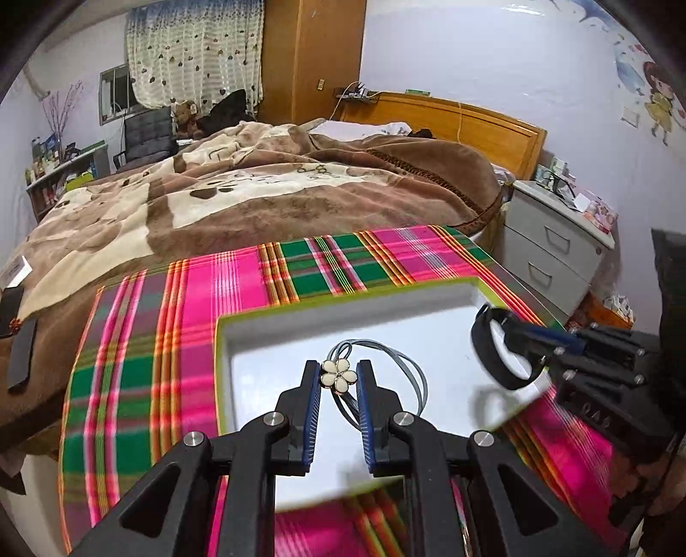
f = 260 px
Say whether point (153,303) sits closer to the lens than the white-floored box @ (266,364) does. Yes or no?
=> no
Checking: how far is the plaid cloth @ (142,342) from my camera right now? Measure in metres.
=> 0.207 m
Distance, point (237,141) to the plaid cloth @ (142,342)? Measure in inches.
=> 45.8 in
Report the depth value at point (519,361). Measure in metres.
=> 0.227 m
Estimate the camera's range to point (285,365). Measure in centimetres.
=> 21.1 cm
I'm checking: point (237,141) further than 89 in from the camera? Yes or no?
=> no
